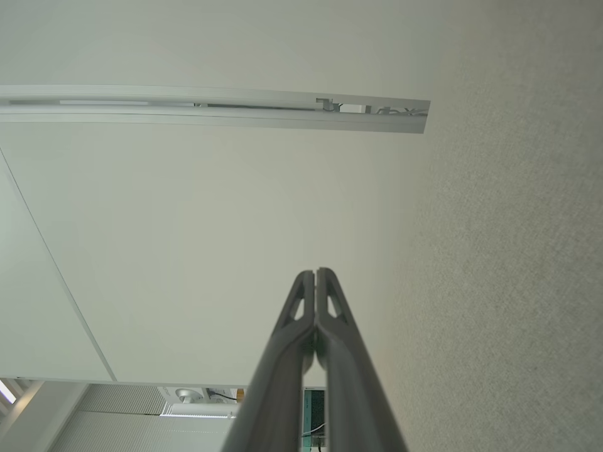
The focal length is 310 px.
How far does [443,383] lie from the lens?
0.907 ft

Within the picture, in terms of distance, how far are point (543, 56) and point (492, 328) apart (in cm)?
17.8

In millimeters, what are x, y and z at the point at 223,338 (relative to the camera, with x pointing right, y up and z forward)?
(-279, -397, 1072)

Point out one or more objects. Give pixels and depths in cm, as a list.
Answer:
- metal rail [175,107]: 72.6 cm

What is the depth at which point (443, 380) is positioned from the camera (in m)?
0.277

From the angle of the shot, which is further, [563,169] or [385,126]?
[385,126]

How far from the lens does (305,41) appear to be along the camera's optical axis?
2.116ft

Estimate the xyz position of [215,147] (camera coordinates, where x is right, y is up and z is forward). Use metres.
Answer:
(-0.206, 0.187, 0.762)

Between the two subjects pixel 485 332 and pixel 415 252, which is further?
pixel 415 252

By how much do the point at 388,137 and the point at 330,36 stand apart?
0.787 feet

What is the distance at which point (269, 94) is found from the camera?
27.60 inches

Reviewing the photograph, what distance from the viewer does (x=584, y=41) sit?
0.502 ft

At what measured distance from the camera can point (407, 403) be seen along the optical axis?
1.225ft

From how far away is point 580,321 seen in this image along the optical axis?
144 millimetres

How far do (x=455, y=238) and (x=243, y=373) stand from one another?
111.1 centimetres

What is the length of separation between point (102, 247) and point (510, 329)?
3.348 feet

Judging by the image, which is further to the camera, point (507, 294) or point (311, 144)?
point (311, 144)

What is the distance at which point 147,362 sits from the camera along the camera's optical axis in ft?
3.760
